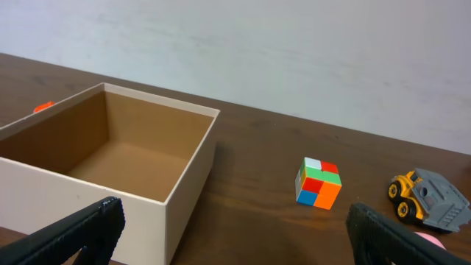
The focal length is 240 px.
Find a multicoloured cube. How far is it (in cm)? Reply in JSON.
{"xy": [318, 179], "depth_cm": 32.5}
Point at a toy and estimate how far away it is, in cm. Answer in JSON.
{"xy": [427, 199], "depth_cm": 32.3}
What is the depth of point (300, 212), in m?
0.335
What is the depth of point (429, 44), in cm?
48.0
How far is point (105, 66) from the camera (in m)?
0.616
